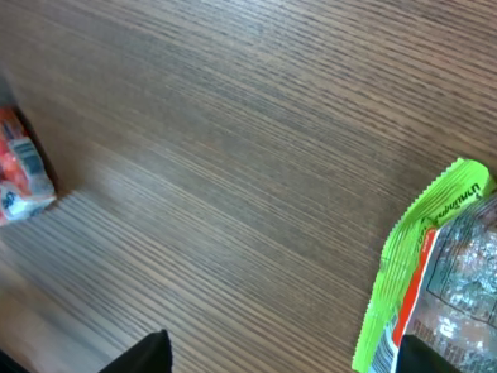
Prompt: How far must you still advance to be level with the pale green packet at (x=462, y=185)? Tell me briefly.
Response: Estimated 0.081 m.

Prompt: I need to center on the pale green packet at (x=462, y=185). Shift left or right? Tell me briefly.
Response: Should be right.

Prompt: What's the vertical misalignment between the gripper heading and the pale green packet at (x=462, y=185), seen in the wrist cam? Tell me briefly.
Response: Go 0.009 m up.

